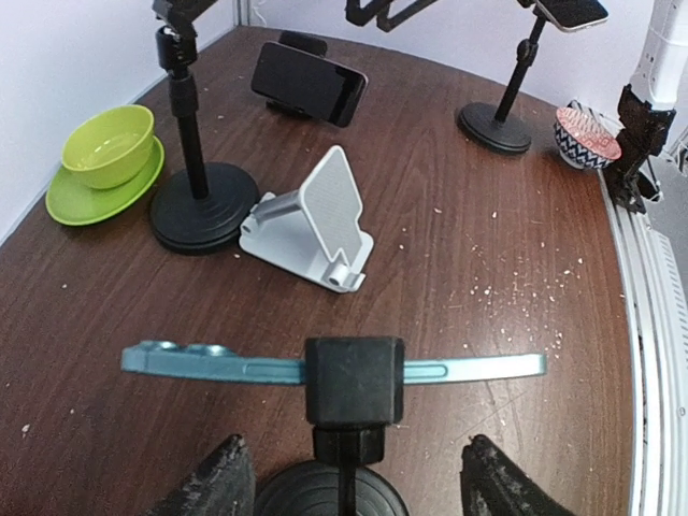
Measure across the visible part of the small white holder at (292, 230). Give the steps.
Physical size ≈ 10.5 cm
Edge pixels: (293, 272), (345, 156)
Apparent size = √((345 - 293)² + (272 - 156)²) = 127 px
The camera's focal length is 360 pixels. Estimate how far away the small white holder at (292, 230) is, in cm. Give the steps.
Depth = focal length × physical size / apparent size = 360 × 10.5 / 127 = 29.8 cm
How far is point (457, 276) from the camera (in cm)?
32.7
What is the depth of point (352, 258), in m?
0.299
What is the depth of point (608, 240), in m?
0.389
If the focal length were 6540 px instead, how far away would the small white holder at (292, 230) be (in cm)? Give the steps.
Depth = focal length × physical size / apparent size = 6540 × 10.5 / 127 = 540.7 cm
